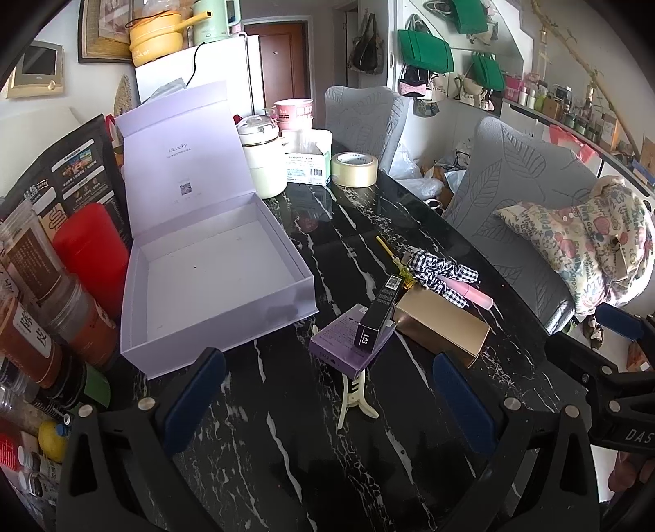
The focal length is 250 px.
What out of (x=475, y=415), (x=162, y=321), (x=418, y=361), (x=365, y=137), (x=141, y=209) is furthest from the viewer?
(x=365, y=137)

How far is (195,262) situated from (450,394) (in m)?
0.37

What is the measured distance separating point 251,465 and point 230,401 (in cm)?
6.9

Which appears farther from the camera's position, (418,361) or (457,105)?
(457,105)

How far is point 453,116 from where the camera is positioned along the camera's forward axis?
5.729 feet

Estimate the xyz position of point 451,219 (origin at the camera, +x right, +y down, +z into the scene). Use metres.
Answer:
(0.312, -0.143, 0.559)

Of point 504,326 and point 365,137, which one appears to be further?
point 365,137

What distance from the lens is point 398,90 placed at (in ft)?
4.87

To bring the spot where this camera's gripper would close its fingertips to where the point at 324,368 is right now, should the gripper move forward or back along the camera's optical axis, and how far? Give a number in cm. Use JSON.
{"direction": "forward", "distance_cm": 11.0}

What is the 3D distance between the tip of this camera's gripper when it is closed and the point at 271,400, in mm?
131

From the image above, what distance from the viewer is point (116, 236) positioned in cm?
25.3

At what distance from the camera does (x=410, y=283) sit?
0.963ft

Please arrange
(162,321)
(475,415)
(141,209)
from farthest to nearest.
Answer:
(141,209), (162,321), (475,415)

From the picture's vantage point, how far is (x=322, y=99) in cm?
289.3

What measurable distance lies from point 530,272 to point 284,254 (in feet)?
1.56

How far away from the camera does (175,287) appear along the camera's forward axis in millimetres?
315

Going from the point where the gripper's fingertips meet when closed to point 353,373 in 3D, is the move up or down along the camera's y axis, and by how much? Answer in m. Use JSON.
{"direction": "down", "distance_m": 0.043}

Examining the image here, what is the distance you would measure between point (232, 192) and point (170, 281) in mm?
170

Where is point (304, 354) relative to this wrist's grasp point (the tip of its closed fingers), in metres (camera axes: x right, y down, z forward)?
(-0.023, 0.046, 0.122)

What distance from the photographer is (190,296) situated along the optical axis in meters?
0.30

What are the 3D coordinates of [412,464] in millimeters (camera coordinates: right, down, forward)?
(77, 166, 167)

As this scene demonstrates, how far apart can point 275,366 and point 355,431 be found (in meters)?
0.10

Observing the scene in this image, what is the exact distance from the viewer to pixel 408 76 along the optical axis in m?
1.39

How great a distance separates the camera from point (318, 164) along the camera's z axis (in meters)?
0.48

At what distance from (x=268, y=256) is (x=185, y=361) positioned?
0.609 ft

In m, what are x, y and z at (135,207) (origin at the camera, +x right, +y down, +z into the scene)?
(-0.314, -0.114, 0.314)

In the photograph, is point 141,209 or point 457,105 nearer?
point 141,209
